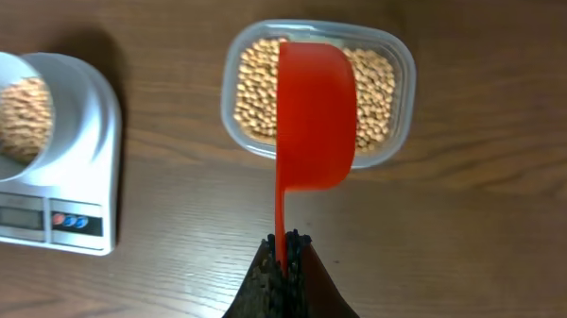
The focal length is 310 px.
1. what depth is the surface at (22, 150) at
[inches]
12.1 inches
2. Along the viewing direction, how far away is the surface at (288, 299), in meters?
0.066 meters
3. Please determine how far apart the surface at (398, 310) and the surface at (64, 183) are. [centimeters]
39.1 centimeters
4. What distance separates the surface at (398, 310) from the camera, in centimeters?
33.2 centimeters
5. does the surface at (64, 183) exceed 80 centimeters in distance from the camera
no
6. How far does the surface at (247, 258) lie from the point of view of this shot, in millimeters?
344 millimeters
